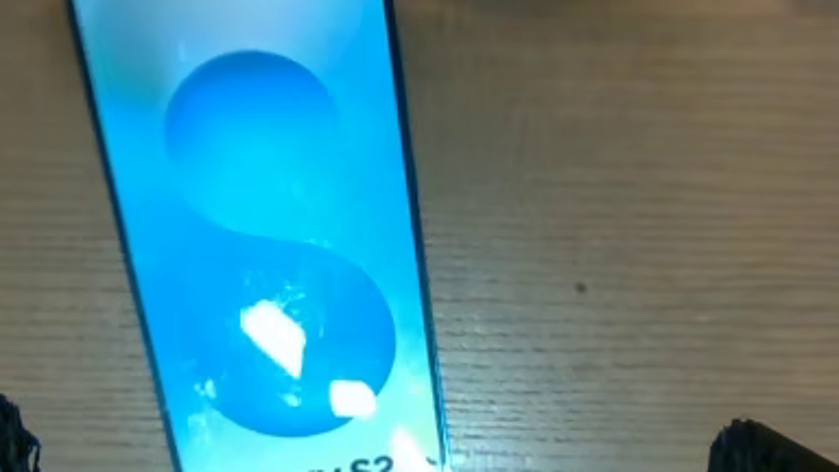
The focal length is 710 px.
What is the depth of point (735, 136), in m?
0.187
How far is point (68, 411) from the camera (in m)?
0.196
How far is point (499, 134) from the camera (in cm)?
18.4
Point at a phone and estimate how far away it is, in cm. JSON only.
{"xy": [234, 22], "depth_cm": 16.5}
